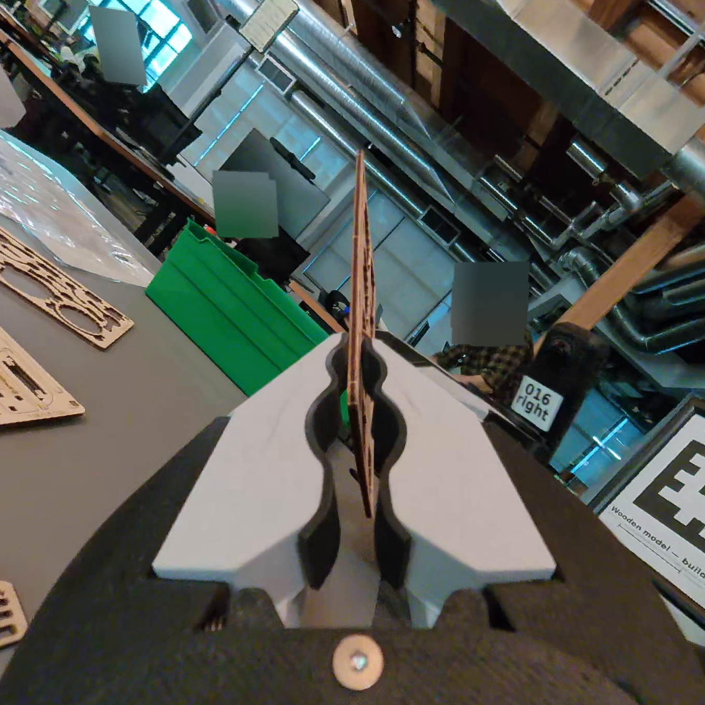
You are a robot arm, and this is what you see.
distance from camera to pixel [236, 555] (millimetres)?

65 millimeters

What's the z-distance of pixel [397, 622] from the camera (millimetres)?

320 millimeters

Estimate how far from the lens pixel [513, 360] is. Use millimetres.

1878 millimeters

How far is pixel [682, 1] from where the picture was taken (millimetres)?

2463 millimeters

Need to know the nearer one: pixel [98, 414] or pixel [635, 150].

pixel [98, 414]

